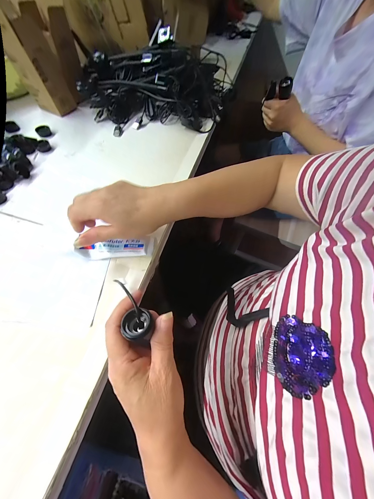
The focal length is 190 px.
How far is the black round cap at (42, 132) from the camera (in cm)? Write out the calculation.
Endpoints: (35, 131), (52, 131)
True size ≈ 3.6 cm
Size in pixels = 52 - 35 = 17 px
Depth = focal length * true size / size in pixels = 190 * 3.6 / 17 = 40.2 cm
